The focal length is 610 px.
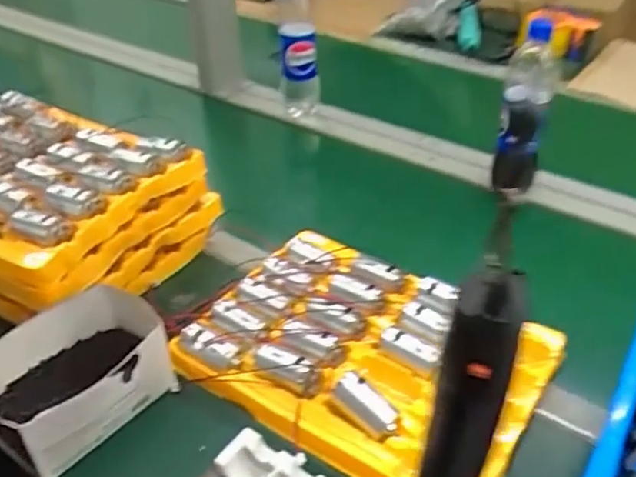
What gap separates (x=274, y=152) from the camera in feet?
3.607

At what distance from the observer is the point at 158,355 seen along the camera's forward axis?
22.01 inches

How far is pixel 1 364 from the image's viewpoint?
54.2cm

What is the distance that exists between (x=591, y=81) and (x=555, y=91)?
0.297ft

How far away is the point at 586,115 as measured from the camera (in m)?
1.140

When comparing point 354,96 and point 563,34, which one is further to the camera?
point 354,96

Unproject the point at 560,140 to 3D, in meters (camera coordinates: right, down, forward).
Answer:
(0.473, -0.191, 1.183)

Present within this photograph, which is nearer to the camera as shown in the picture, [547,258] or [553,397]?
[553,397]

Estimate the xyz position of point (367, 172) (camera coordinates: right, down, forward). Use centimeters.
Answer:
(8.1, -10.8, 101.1)

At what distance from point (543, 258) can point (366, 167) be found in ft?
1.042

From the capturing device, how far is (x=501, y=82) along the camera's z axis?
1.235 meters

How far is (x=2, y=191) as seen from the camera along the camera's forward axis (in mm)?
638

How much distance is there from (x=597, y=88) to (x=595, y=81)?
0.016 m

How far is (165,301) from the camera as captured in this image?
68.1 centimetres

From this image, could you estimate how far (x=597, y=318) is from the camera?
0.868m

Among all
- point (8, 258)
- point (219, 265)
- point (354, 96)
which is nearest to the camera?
point (8, 258)

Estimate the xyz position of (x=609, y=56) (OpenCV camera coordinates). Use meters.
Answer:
(0.622, -0.388, 1.290)

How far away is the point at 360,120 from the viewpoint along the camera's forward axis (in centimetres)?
103.2

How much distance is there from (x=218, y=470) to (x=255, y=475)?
0.031 metres

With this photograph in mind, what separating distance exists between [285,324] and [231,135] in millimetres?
596

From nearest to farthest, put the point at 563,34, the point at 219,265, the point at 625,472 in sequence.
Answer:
1. the point at 625,472
2. the point at 219,265
3. the point at 563,34

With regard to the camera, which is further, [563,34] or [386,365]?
[563,34]

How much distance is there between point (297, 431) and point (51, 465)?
0.202 m
